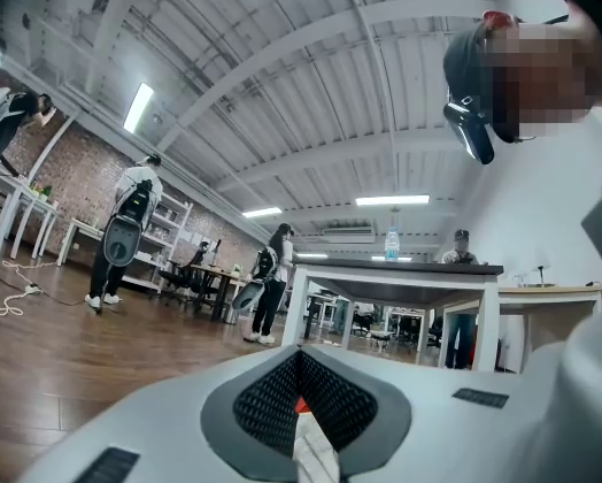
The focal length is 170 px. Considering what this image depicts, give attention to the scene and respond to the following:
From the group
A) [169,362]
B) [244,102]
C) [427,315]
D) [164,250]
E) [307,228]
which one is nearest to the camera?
[169,362]

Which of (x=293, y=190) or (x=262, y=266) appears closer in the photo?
(x=262, y=266)

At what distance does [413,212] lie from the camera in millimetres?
3274

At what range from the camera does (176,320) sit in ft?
5.58

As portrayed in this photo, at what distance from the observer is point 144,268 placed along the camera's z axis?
288.1 cm

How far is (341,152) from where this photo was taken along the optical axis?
239.0cm

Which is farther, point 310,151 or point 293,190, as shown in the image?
point 293,190

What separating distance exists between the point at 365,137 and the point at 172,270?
3831mm

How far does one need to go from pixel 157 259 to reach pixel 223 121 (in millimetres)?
2853

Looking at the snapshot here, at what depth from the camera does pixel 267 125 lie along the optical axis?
8.104 feet

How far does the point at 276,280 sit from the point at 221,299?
1.18m

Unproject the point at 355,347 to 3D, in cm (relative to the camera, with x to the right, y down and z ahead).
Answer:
(86.2, 165.9, 235.7)

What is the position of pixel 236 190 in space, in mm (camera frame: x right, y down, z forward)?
(-1634, -1312, 4200)

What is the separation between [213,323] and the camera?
2.11 m

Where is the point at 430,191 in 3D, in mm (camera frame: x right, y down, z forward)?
(2510, -1021, 2898)

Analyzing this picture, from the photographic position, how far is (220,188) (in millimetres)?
3816

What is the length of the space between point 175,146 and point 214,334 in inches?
147.24

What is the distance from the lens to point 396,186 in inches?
110.45

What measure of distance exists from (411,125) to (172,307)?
4.39m

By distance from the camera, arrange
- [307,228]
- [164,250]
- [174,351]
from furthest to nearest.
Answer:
1. [307,228]
2. [164,250]
3. [174,351]

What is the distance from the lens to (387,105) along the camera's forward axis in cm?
148.8

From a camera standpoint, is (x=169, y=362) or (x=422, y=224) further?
(x=422, y=224)

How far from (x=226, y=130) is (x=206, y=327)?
120.70 inches
